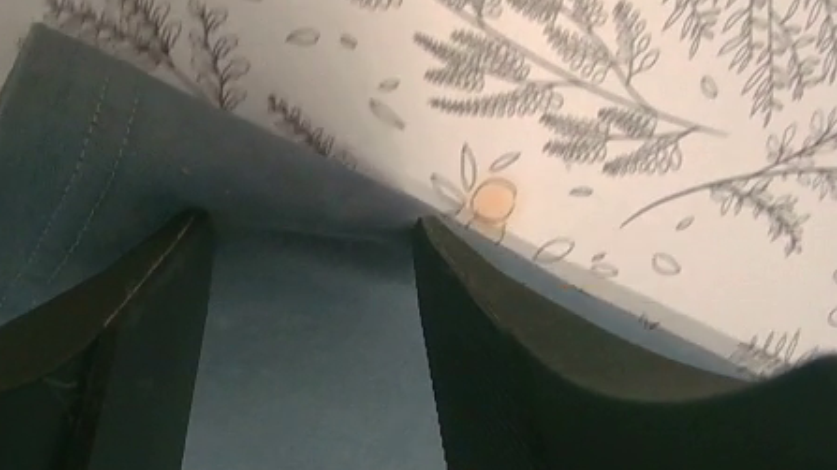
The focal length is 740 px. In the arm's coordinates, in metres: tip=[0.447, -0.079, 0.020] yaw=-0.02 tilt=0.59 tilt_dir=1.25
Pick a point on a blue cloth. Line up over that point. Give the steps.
Blue cloth: at (309, 435)
Spot straight below the gripper: (303, 224)
Error right in the picture: about 0.001 m
Error up in the picture: about -0.053 m
Picture right, in the arm's axes = (cos(yaw), sin(yaw)) = (cos(-0.02), sin(-0.02)) = (1.000, -0.020)
Picture up, in the arm's axes = (-sin(yaw), cos(yaw)) = (0.020, 1.000)
Move = error right * picture right + error up * picture up = 0.001 * (1.000, -0.020) + (-0.053) * (0.020, 1.000) = (0.000, -0.053) m
New position = tip + move = (0.447, -0.079) + (0.000, -0.053) = (0.447, -0.132) m
Distance to move = sqrt(0.000^2 + (-0.053)^2) = 0.053 m
Already lined up (within 0.02 m)? 0.053 >= 0.02, so no
